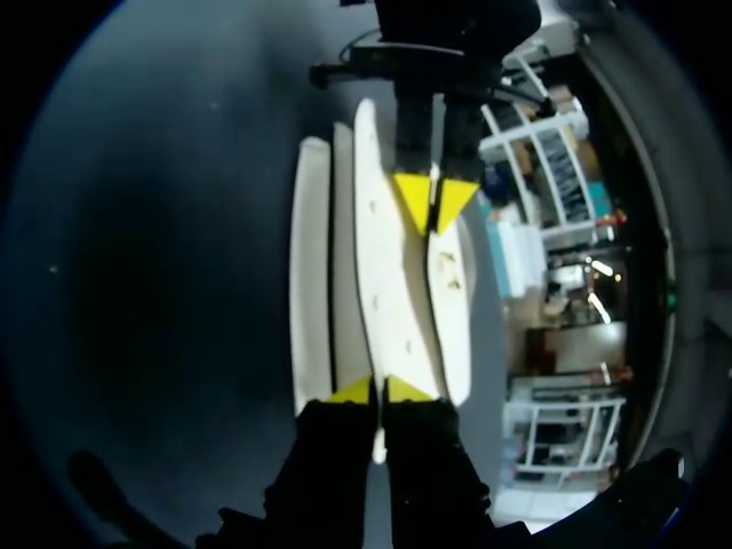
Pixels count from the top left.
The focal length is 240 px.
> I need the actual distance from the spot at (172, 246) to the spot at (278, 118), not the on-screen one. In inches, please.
4.6 inches
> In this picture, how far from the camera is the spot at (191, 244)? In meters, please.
0.094 meters
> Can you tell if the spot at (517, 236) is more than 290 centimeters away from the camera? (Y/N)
N
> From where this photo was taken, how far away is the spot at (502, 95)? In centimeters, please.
9.7 centimeters
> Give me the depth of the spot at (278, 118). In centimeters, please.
13.6 centimeters
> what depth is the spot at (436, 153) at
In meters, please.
0.328 meters
